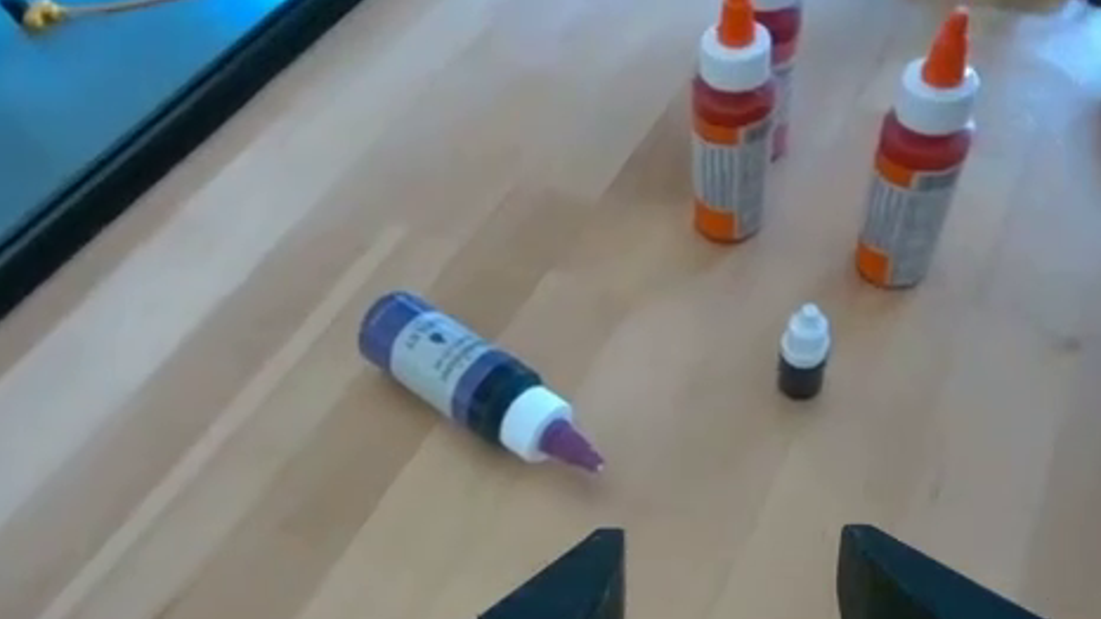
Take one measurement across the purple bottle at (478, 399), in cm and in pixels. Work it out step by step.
Actual size: about 3.5 cm
Opposite edges: (461, 427), (507, 353)
Size in the image = sqrt((507 - 461)^2 + (427 - 353)^2) = 87 px
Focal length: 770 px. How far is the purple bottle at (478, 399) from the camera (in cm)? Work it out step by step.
Depth = focal length * actual size / size in the image = 770 * 3.5 / 87 = 31.0 cm
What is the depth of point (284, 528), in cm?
30.8
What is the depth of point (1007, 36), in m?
0.447
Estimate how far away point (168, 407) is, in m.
0.343
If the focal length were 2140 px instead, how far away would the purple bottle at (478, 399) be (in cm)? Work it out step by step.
Depth = focal length * actual size / size in the image = 2140 * 3.5 / 87 = 86.1 cm
